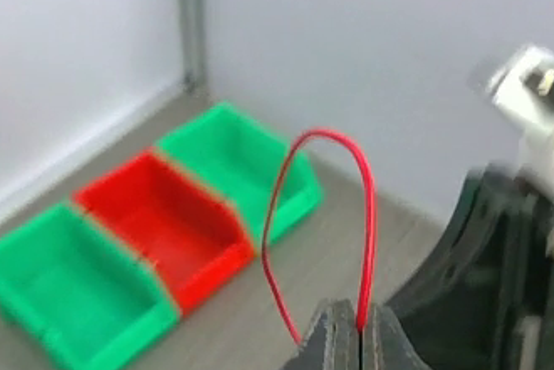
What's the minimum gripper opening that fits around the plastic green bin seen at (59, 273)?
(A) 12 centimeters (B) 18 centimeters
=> (A) 12 centimeters
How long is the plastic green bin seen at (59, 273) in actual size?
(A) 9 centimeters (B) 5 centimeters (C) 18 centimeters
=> (C) 18 centimeters
